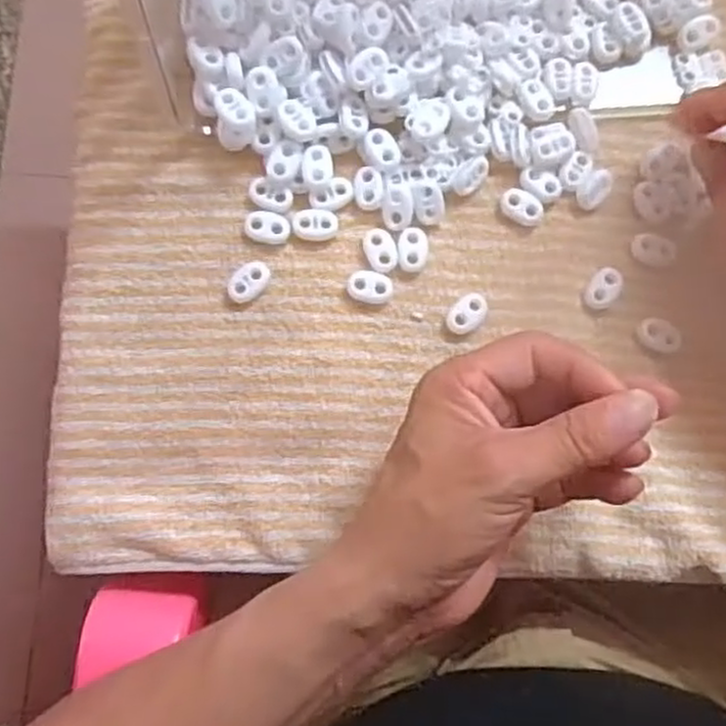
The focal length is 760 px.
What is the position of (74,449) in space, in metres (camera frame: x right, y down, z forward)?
(-0.135, 0.041, 0.355)

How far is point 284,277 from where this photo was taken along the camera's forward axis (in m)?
0.372

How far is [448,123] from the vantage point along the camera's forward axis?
0.371m

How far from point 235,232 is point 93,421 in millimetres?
114

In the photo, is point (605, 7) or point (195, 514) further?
point (605, 7)

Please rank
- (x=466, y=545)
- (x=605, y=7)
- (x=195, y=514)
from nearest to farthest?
(x=466, y=545) < (x=195, y=514) < (x=605, y=7)

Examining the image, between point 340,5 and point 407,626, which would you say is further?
point 340,5

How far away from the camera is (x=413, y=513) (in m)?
0.271

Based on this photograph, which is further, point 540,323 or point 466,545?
point 540,323

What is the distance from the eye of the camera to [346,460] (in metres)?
0.359

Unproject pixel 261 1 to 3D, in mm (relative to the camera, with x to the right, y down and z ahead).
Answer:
(-48, -170, 356)

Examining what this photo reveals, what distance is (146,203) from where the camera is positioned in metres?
0.373

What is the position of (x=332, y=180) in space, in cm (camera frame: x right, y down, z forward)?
(-1.5, -9.0, 37.3)

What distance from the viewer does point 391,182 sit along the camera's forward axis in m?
0.375

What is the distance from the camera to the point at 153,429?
35.9 centimetres

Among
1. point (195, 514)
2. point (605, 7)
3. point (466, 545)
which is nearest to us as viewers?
point (466, 545)

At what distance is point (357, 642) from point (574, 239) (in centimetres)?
22.2

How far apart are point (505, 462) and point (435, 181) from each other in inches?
6.59

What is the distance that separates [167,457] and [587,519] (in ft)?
0.656

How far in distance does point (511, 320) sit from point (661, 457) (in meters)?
0.098

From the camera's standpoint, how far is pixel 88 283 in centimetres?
37.0

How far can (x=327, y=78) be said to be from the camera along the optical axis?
0.368 m
